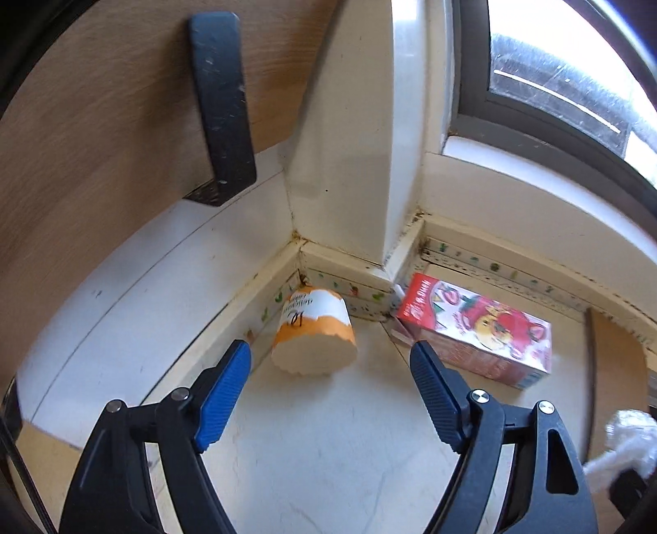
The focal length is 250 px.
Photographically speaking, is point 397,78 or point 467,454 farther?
point 397,78

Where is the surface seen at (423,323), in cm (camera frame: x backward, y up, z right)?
(-15.4, -2.9, 6.3)

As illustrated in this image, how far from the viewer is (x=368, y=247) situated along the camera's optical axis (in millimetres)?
183

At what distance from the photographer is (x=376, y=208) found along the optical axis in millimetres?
159

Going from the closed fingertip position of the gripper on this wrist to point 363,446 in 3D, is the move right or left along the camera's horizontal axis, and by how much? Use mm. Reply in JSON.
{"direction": "right", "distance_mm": 24}

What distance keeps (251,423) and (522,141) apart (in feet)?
1.241

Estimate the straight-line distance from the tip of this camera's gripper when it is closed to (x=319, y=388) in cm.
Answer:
5.5

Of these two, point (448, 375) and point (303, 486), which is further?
point (303, 486)

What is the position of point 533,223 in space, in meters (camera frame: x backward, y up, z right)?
(-0.156, 0.047, 0.174)

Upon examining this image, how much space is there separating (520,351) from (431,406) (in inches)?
4.33

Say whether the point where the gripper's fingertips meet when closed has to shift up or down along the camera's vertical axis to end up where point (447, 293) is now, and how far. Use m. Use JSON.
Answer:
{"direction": "up", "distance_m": 0.024}

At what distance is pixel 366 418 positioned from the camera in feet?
0.485

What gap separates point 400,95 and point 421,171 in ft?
0.262

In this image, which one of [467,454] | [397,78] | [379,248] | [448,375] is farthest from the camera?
[379,248]

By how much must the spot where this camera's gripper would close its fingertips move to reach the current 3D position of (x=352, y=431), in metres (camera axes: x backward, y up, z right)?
(-0.012, -0.064, 0.017)

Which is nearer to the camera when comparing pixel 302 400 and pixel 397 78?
pixel 397 78

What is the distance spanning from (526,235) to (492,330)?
96 mm

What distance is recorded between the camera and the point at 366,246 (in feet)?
0.600

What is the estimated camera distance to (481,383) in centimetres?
15.2

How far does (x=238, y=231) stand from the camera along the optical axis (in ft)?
0.556

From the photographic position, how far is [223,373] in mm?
80

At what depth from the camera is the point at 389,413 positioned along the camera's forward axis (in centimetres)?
14.9

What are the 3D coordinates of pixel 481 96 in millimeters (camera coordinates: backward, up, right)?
(-208, 226, 191)

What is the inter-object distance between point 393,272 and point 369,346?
5.8cm

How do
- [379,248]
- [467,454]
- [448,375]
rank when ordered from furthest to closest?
[379,248] > [448,375] > [467,454]

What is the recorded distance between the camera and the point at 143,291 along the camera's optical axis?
11.8 centimetres
